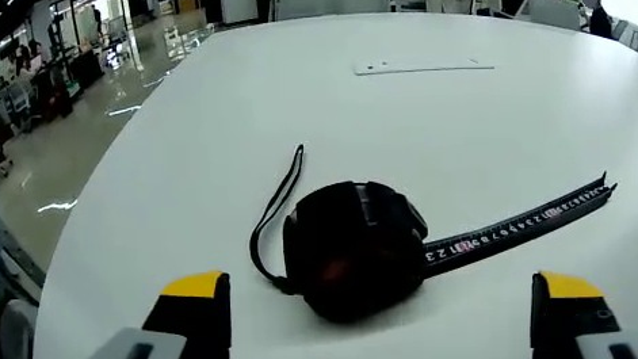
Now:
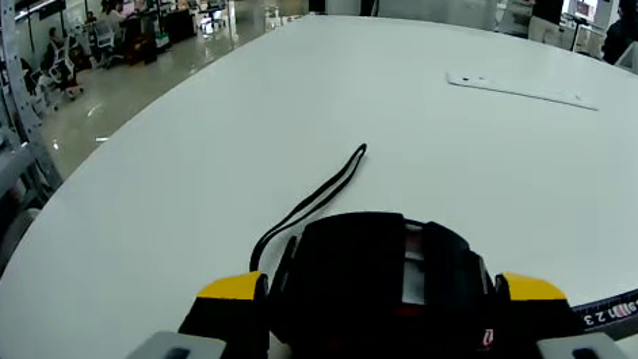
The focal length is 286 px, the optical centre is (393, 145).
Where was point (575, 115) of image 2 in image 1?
[473, 77]
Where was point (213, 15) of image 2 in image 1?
[116, 49]
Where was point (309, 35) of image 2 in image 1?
[220, 57]
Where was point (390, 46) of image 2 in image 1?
[298, 49]
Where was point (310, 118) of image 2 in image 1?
[250, 133]
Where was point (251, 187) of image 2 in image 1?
[224, 203]
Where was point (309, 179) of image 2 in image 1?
[268, 183]
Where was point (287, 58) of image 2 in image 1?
[210, 82]
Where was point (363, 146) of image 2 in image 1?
[301, 147]
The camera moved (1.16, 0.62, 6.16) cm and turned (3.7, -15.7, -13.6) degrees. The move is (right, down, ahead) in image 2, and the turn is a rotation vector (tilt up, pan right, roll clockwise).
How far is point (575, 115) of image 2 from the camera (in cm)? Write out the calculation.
Match in image 1: (473, 77)
Lens distortion: too large to triangulate
Estimated depth ≈ 38.7 cm
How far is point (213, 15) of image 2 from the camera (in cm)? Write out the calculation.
Match in image 1: (116, 49)
Lens distortion: too large to triangulate
Estimated depth ≈ 408.6 cm
